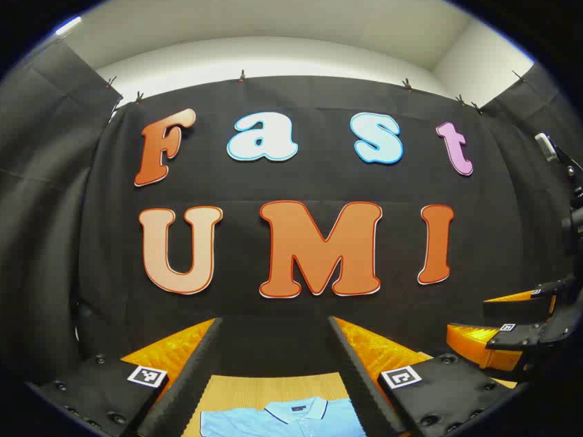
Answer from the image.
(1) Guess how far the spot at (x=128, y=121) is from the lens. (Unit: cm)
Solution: 75.5 cm
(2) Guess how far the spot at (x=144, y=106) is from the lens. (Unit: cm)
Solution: 79.5 cm
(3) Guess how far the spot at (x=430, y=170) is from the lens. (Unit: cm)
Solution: 68.5 cm
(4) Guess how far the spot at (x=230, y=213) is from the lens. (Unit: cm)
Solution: 62.5 cm
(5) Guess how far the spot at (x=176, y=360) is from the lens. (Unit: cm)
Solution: 7.7 cm
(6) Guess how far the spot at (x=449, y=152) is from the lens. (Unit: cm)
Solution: 69.6 cm
